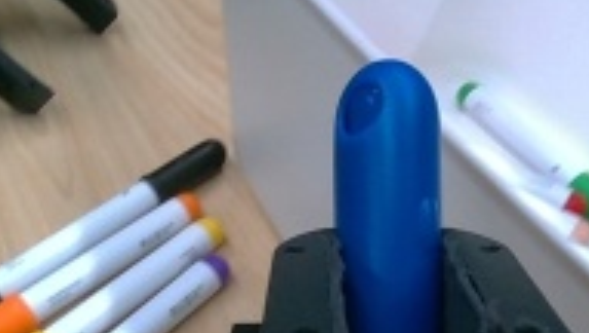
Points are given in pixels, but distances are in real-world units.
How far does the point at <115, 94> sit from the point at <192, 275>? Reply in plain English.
Straight-line distance, the point at <192, 275> to the point at <115, 94>: 15.0 cm.
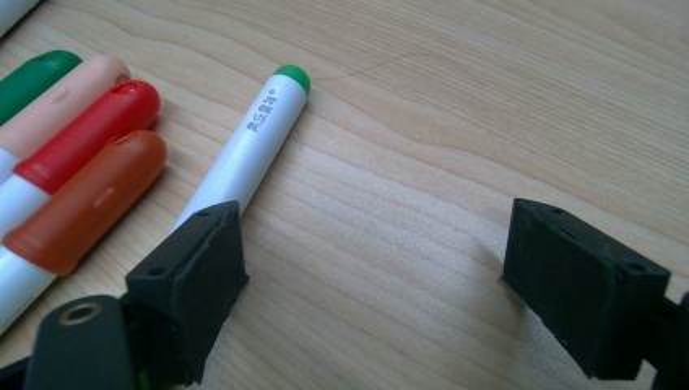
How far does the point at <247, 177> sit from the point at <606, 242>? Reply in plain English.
Straight-line distance, the point at <606, 242> to the point at <247, 177>: 8.8 cm.
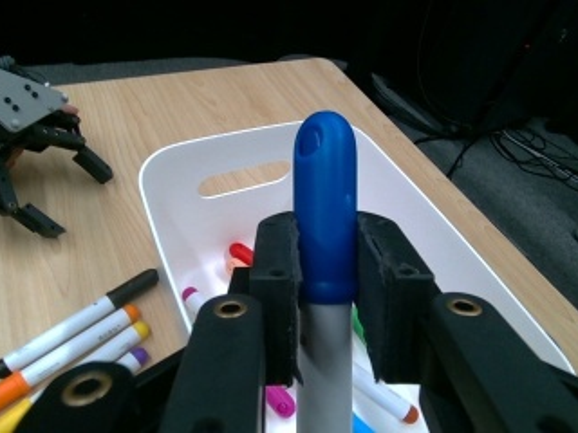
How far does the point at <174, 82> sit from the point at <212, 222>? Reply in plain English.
Straight-line distance, the point at <212, 222> to the point at <174, 82>: 30.9 cm.
